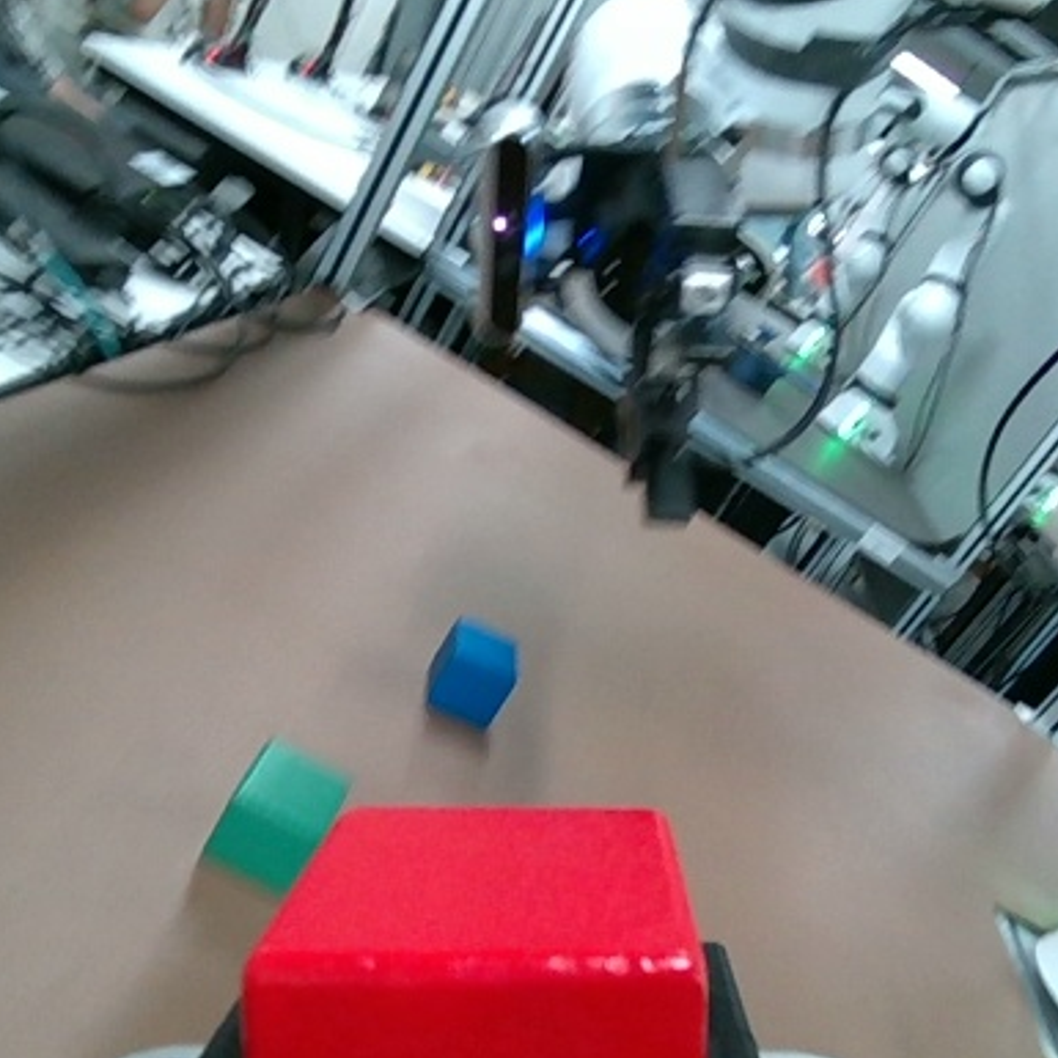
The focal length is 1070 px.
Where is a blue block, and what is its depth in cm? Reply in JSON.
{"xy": [474, 677], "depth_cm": 74.8}
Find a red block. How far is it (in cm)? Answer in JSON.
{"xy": [479, 979], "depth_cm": 11.2}
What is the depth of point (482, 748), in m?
0.754
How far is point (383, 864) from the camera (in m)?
0.138
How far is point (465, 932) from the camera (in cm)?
11.8
